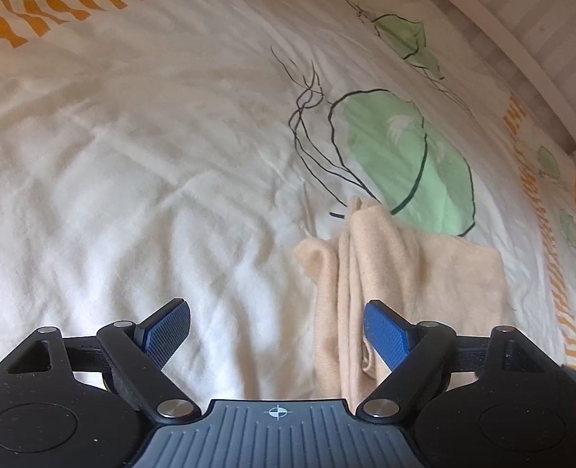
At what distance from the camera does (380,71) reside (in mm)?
503

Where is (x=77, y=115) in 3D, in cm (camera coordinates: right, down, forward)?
(-14.4, -8.1, 19.7)

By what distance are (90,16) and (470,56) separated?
3.083ft

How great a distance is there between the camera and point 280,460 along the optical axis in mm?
49

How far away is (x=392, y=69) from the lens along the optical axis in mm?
541

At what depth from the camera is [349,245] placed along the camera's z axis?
0.23m

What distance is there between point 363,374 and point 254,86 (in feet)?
0.90

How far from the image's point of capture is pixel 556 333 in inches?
15.77

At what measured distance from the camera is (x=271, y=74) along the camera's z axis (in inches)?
13.81

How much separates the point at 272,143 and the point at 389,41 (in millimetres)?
558

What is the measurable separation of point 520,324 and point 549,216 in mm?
535

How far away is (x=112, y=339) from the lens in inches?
3.27

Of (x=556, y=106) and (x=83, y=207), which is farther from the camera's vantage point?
(x=556, y=106)

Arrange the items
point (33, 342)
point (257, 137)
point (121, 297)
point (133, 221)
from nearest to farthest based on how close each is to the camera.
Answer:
point (33, 342), point (121, 297), point (133, 221), point (257, 137)

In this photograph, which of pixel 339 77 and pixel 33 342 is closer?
pixel 33 342

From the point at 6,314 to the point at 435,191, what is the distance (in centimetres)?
41.3

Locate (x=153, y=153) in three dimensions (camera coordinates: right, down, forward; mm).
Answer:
(-89, -53, 216)

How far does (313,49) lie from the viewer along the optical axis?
1.420 feet

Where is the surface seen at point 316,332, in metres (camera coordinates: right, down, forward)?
(0.017, 0.059, 0.203)

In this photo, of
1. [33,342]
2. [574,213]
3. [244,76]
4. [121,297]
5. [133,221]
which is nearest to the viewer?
[33,342]

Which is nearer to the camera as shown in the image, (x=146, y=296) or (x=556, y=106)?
(x=146, y=296)

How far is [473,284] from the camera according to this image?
10.35 inches

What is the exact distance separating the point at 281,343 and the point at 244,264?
0.169ft
